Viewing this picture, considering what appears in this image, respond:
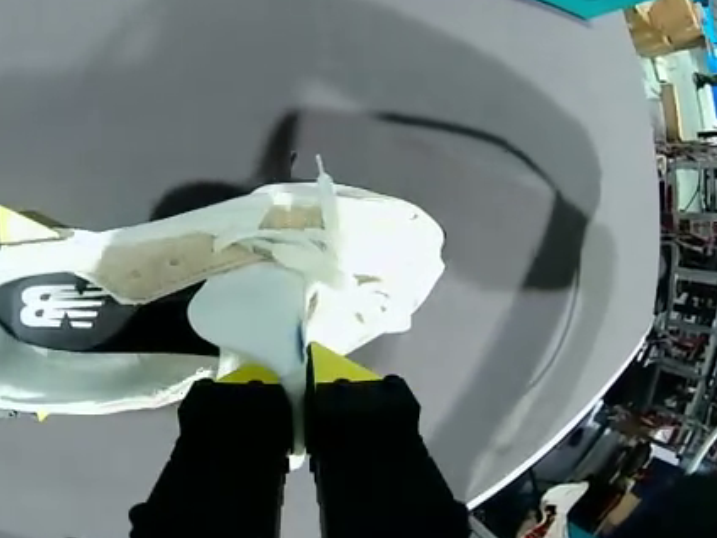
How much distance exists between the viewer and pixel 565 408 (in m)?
0.453

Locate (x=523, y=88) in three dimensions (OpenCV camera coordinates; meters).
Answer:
(0.177, -0.172, 0.306)

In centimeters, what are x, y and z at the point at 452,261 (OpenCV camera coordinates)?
(7.8, -0.5, 29.0)

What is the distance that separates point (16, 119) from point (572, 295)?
0.563 m

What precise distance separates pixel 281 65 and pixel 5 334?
24.3 centimetres

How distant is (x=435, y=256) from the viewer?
21.8cm

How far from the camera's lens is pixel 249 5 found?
18.5cm

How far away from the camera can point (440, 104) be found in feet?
0.861

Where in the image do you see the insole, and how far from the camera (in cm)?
(65, 308), 13.9 cm

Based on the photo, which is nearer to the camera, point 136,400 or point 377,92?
point 136,400

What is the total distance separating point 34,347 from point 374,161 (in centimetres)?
25.1

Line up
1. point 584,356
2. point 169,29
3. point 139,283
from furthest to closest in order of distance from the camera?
point 584,356 > point 169,29 > point 139,283

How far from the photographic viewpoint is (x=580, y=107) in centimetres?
36.1

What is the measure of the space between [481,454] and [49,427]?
1.406ft

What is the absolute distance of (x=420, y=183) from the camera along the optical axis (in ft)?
0.867

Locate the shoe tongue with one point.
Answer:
[252, 315]

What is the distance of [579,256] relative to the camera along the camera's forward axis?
388 mm

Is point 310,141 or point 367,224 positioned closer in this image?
point 367,224

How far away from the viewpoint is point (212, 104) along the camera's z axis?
19.0 cm
